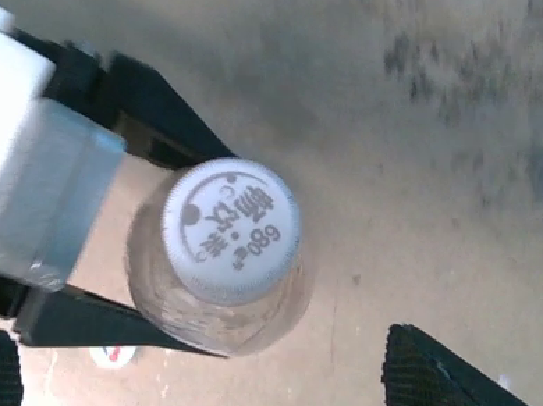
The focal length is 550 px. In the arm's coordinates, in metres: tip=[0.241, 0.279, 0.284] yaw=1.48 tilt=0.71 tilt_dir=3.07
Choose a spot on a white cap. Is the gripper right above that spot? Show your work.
White cap: at (231, 228)
Going straight down, the gripper lands at: (212, 312)
Offset right in the picture ≈ 0.006 m
Offset up in the picture ≈ 0.024 m
Picture right, in the arm's axes = (cos(yaw), sin(yaw)) = (cos(1.48), sin(1.48)) = (0.091, 0.996)
Picture up, in the arm's axes = (-sin(yaw), cos(yaw)) = (-0.996, 0.091)
Move = offset right * picture right + offset up * picture up = 0.006 * (0.091, 0.996) + 0.024 * (-0.996, 0.091) = (-0.023, 0.008) m
Target = tip + move = (0.241, 0.279) + (-0.023, 0.008) = (0.218, 0.287) m
Length of the move = sqrt((-0.023)^2 + 0.008^2) = 0.024 m
Lined up (within 0.02 m)? 0.024 >= 0.02, so no
